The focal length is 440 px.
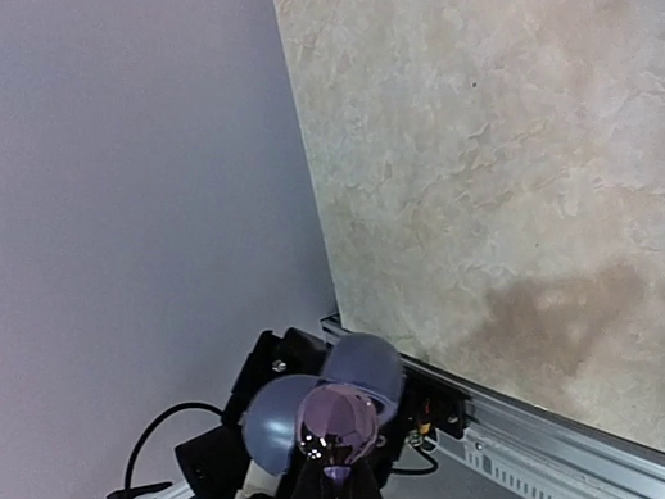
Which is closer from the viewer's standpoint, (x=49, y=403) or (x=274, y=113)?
(x=49, y=403)

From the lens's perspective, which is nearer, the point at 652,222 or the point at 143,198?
the point at 652,222

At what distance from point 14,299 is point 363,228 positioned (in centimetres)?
47.3

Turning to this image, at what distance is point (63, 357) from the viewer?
0.513m

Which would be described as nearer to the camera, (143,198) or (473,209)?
(473,209)

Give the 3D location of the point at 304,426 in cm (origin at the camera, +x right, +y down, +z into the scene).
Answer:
(-0.6, 3.7, 8.8)

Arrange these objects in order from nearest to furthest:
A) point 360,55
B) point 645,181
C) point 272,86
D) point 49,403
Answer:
1. point 645,181
2. point 360,55
3. point 49,403
4. point 272,86

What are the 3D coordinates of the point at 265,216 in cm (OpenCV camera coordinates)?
(-10.2, -5.1, 66.0)

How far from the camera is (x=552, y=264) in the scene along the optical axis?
32.9 cm

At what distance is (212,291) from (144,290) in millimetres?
102

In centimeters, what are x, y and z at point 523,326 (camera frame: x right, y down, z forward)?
(17.5, 7.1, 37.3)

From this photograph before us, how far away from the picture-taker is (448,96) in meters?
0.370

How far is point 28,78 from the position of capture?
0.450 metres

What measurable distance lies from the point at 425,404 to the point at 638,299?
299 mm

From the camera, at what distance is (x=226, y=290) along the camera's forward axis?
2.094ft

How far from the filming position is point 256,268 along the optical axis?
660 mm

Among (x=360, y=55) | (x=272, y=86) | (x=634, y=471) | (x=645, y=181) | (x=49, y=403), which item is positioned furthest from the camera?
(x=272, y=86)

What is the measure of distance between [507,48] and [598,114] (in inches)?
3.61

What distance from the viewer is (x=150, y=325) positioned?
1.898 feet

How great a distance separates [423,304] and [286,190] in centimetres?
29.7

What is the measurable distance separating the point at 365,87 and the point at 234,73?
0.811 feet

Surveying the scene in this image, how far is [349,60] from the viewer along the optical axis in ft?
1.547

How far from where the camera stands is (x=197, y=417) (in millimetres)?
614
